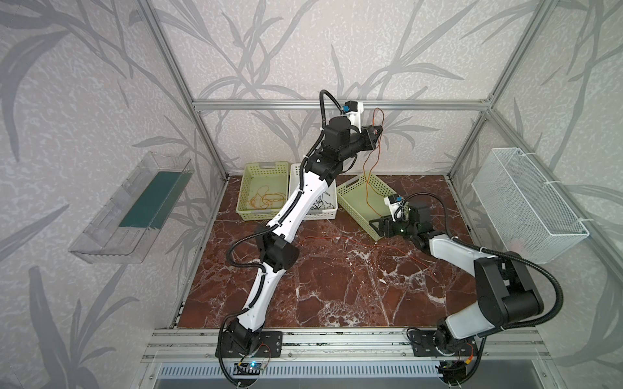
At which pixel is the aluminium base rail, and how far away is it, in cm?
(492, 344), 76.3 cm
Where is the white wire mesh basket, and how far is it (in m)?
(539, 225), 0.625 m
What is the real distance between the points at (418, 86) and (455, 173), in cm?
53.7
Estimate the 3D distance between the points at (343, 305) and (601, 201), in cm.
77.0
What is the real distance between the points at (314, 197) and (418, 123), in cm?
70.8
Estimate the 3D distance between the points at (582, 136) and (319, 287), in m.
0.90
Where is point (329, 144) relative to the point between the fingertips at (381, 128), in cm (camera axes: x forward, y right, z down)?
-13.6, -16.5, 7.9
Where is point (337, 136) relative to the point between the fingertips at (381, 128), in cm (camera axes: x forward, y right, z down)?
-16.3, -14.6, 6.6
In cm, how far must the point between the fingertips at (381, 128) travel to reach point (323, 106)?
24.4
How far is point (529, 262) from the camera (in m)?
0.45
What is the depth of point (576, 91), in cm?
65.9
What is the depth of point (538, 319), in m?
0.46
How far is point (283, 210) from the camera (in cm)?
58.8
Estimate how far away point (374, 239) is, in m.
0.98
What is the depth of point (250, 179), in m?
1.20
